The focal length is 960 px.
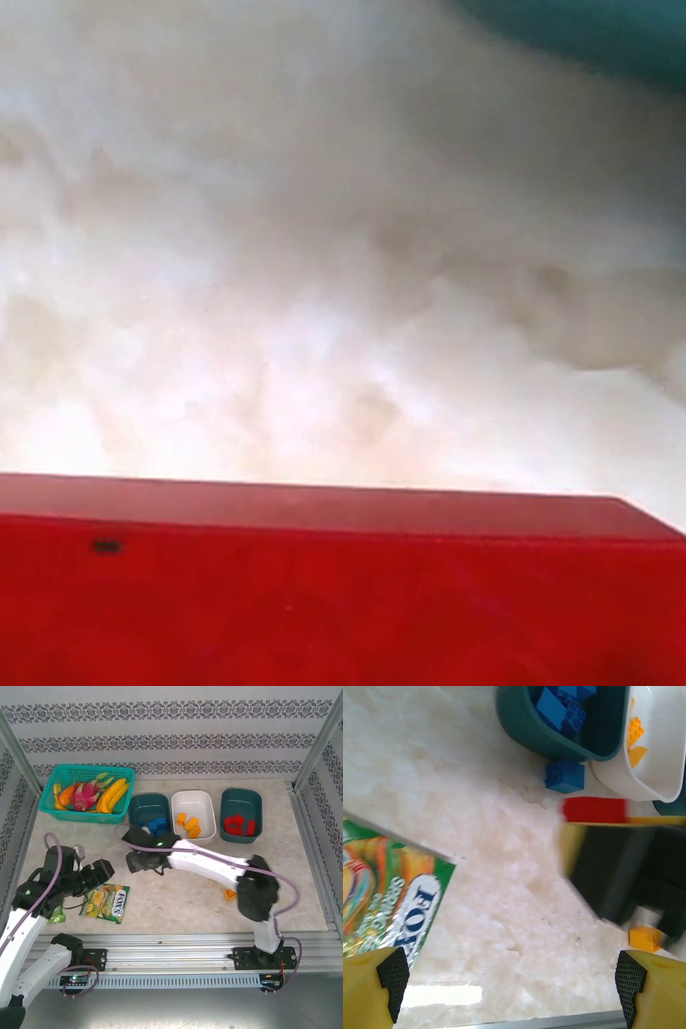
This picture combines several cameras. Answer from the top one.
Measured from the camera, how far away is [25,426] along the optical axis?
0.217 m

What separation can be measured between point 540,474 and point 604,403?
0.020 metres

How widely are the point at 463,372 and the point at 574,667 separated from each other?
14.2 cm

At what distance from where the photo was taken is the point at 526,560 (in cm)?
7.2

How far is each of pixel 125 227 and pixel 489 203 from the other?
0.082m

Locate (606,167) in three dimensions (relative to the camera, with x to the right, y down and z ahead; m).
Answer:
(0.057, -0.038, 0.214)

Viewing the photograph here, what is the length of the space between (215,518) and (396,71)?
163 mm

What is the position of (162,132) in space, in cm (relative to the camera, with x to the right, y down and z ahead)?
(-4.2, -4.8, 21.9)

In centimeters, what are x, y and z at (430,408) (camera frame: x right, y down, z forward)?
(1.9, 1.4, 21.3)

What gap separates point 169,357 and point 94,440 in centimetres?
2.6

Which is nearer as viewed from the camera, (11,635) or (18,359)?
(11,635)

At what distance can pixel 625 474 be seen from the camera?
0.689 ft

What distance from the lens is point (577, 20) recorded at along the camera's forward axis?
192mm

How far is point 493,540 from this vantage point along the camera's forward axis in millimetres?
72

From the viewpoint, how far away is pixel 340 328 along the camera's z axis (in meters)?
0.215

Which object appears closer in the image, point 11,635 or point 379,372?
point 11,635

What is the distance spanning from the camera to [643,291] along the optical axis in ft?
0.695

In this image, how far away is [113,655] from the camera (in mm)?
71

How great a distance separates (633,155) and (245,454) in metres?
0.108

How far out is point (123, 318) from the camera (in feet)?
0.713
